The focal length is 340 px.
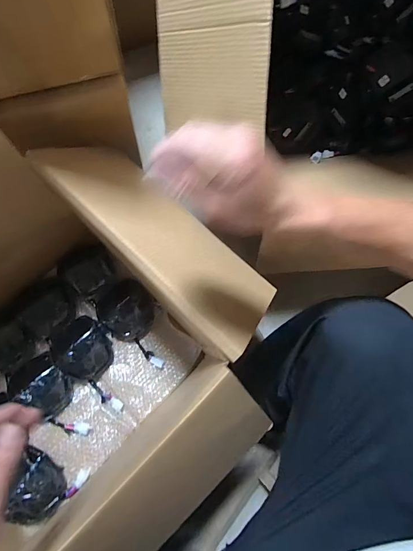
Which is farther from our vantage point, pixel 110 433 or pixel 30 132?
pixel 110 433

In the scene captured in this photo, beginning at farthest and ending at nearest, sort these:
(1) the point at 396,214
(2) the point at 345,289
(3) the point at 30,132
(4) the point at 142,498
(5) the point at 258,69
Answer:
(2) the point at 345,289 > (3) the point at 30,132 > (4) the point at 142,498 > (5) the point at 258,69 > (1) the point at 396,214

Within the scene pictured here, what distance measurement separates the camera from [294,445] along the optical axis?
1.459 ft

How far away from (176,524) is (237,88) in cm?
65.4

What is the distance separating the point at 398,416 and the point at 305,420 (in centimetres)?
10.3

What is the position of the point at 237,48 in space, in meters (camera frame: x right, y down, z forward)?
(0.042, -0.309, 0.433)

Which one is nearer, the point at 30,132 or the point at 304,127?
the point at 30,132

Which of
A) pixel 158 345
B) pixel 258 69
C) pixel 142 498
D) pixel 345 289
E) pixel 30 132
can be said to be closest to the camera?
pixel 258 69

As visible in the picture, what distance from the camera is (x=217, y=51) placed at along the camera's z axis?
456mm

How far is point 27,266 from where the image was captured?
836mm

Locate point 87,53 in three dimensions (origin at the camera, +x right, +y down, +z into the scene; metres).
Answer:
(-0.177, -0.329, 0.463)

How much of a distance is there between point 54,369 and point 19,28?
65.1 centimetres

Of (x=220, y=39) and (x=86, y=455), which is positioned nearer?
(x=220, y=39)

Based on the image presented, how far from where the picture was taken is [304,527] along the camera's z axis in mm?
409

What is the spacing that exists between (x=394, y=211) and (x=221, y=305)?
241mm

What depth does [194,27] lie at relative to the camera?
1.496ft

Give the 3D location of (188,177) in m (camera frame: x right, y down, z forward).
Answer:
(-0.015, -0.083, 0.275)

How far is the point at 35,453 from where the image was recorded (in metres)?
0.732

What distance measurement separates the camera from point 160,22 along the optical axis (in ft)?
1.592

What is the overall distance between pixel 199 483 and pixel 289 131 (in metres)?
0.712

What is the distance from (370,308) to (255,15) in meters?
0.376

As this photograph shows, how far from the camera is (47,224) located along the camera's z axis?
0.870 meters

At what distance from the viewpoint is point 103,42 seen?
1.506ft
